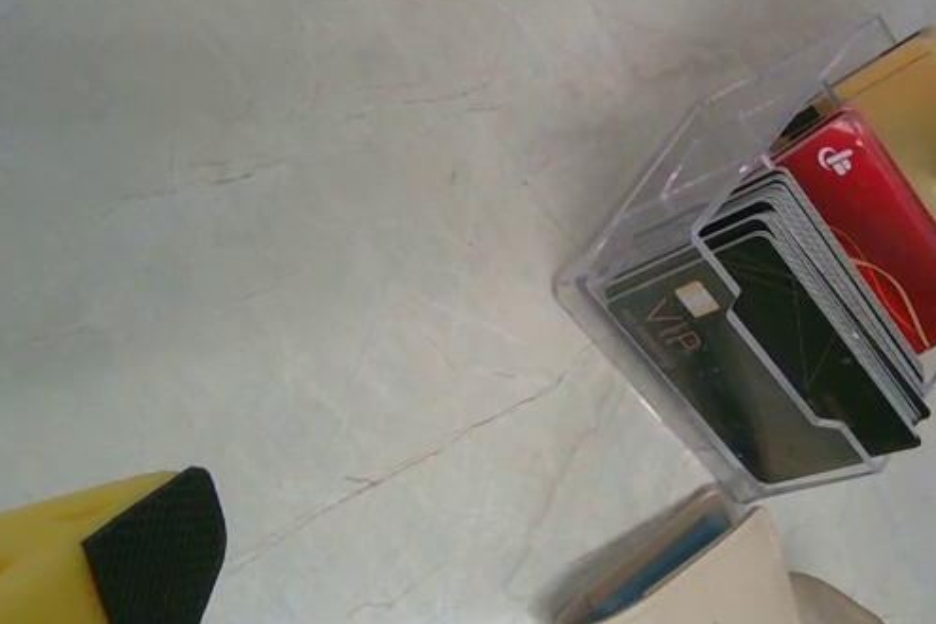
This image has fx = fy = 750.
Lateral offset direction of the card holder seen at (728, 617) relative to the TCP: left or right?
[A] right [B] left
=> A
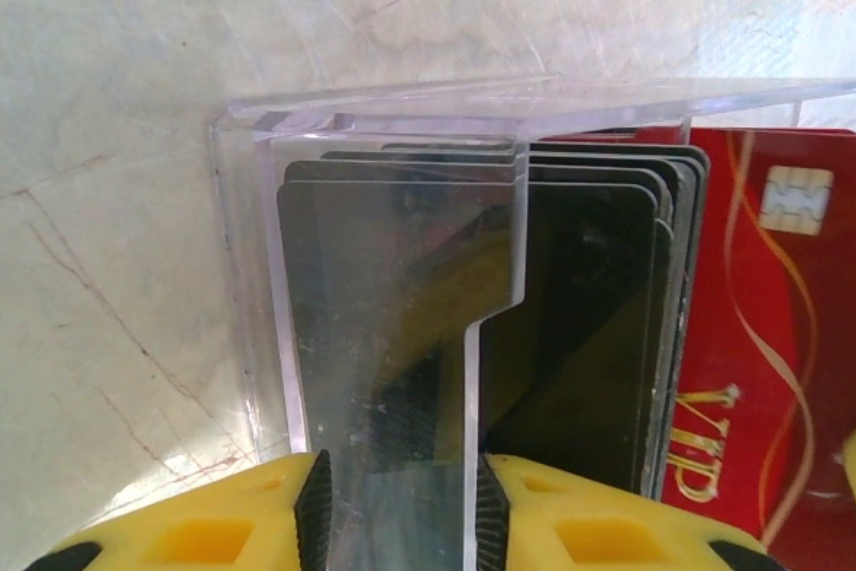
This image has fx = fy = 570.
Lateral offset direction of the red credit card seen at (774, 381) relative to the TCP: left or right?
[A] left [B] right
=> B
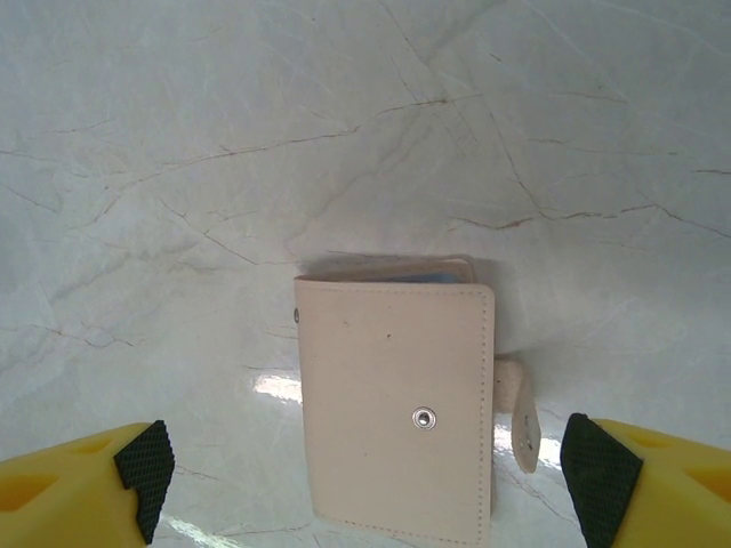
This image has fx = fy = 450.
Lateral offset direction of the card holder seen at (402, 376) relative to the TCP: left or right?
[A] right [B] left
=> A
